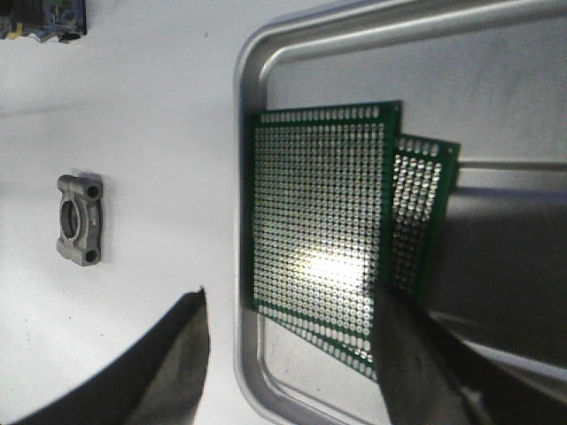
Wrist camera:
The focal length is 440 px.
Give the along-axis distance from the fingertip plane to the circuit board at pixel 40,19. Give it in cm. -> 16.8cm.
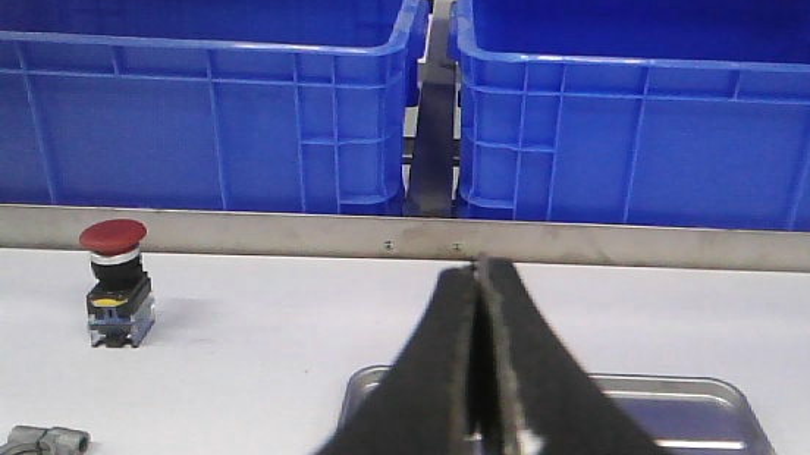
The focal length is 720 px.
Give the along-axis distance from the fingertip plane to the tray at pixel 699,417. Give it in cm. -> 23.7cm.
